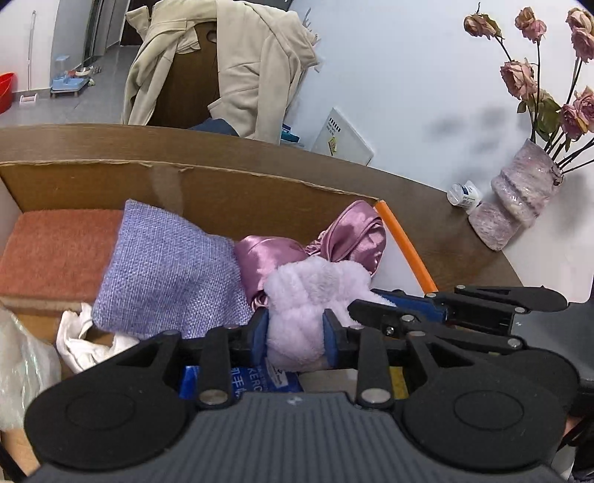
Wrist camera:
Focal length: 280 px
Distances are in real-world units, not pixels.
If I drew a straight line from the spot at pixel column 387, row 54 to the spot at pixel column 402, row 142, how long would it be? 43 cm.
Which of these two is further from the camera: the spot at pixel column 361, row 226, the spot at pixel column 387, row 54? The spot at pixel column 387, row 54.
I'm trying to figure out if the spot at pixel column 360, row 42 or the spot at pixel column 477, row 84 is closer to the camera. Which? The spot at pixel column 477, row 84.
Camera-wise, the spot at pixel column 402, row 142 or the spot at pixel column 114, row 280, which is closer? The spot at pixel column 114, row 280.
camera to the spot at pixel column 488, row 78 distance pls 52 cm.
